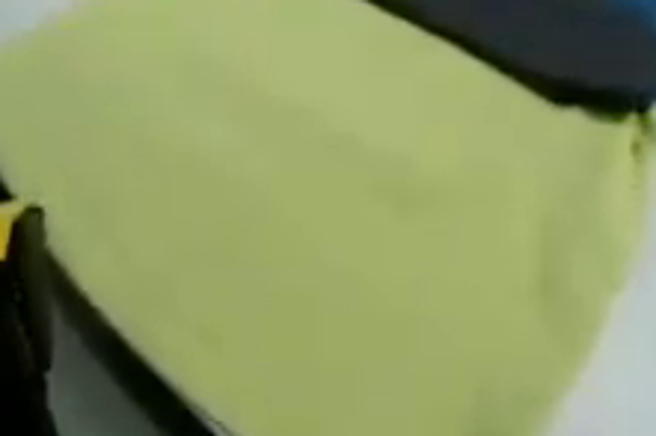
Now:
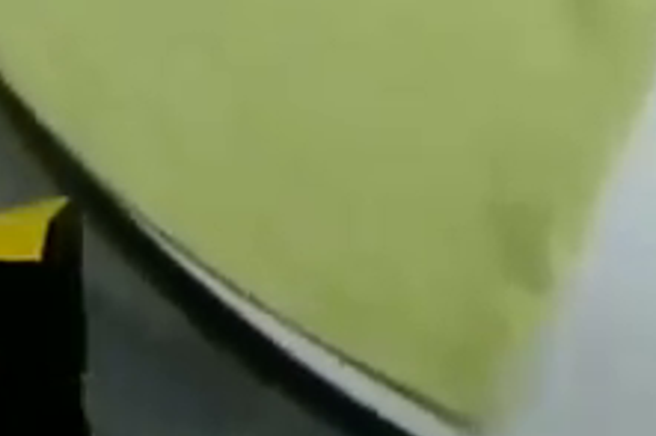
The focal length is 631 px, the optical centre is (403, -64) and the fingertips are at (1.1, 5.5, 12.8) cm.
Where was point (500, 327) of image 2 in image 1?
out of view
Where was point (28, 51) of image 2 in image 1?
[85, 245]
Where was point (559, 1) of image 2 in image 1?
[527, 285]
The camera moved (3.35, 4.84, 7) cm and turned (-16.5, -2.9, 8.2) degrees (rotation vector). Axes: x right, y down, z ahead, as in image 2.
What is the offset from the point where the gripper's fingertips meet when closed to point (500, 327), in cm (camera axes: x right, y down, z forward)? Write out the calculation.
Same point in image 1: out of view, so can't triangulate
Depth by eye ~ 13.4 cm
Right of the camera ~ 2.4 cm
Down from the camera ~ 9.8 cm
Offset = (right, down, depth) - fingertips = (2.4, 9.8, 13.4) - (1.1, 5.5, 12.8) = (1.3, 4.3, 0.6) cm
Is that point where the fingertips would close? no
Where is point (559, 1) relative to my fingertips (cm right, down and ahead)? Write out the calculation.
Same point in image 1: (527, 285)
Lens distortion: too large to triangulate
Depth by eye ~ 19.7 cm
Right of the camera = (x - centre x) * depth / focal length = (559 - 403) * 19.7 / 631 = 4.9 cm
Down from the camera = (y - centre y) * depth / focal length = (1 - (-64)) * 19.7 / 631 = 2.0 cm
Offset = (right, down, depth) - fingertips = (4.9, 2.0, 19.7) - (1.1, 5.5, 12.8) = (3.8, -3.5, 6.9) cm
Is that point where the fingertips would close? no
